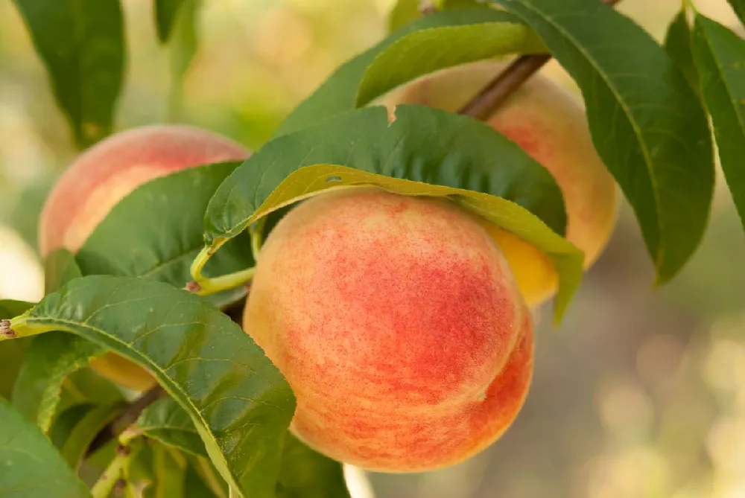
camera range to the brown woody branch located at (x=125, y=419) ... 11.7 inches
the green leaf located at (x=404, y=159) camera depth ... 10.7 inches
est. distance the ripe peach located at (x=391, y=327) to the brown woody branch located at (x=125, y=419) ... 3.4 inches
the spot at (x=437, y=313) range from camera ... 10.1 inches
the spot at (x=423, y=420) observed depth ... 10.3 inches
